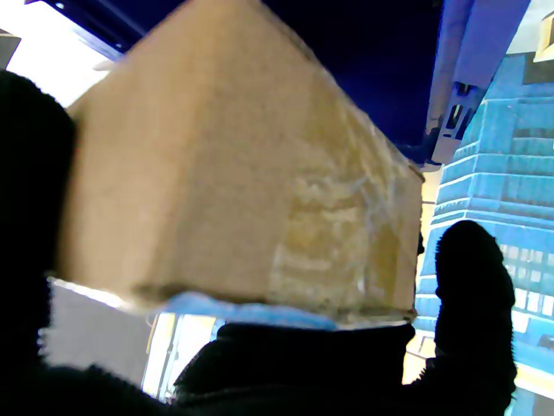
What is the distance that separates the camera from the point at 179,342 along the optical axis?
46.4cm

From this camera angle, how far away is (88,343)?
2.030 feet

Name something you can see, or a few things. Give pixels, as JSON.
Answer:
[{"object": "box", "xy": [236, 184]}]

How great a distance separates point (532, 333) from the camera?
227mm

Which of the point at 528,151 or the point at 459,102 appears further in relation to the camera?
the point at 528,151

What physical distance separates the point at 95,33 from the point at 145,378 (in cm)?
48.8

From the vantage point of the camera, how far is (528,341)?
0.746 ft

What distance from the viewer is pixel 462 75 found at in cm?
13.2

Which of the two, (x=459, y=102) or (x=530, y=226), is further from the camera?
(x=530, y=226)

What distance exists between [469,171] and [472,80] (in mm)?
175

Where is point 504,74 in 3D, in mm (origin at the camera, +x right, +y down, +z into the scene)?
(212, -123, 283)

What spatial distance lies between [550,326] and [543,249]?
5.7 centimetres

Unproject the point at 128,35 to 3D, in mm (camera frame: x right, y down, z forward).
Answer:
(-84, -99, 185)

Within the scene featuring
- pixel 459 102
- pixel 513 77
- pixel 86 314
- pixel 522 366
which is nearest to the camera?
pixel 459 102

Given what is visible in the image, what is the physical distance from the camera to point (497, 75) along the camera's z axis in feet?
0.941

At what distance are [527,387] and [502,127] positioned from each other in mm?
212

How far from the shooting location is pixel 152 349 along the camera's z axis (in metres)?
0.497

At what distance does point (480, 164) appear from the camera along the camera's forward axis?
27.6 cm
